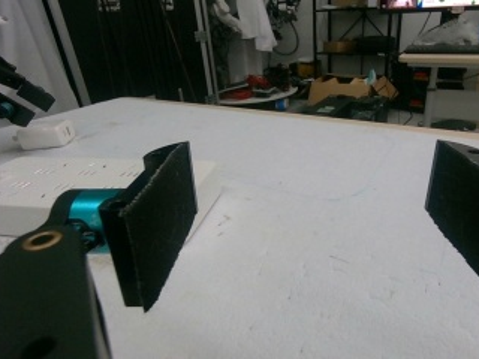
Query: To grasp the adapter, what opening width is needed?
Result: Something like 3.7 centimeters.
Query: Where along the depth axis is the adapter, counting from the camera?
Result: It's 42.2 centimeters away.
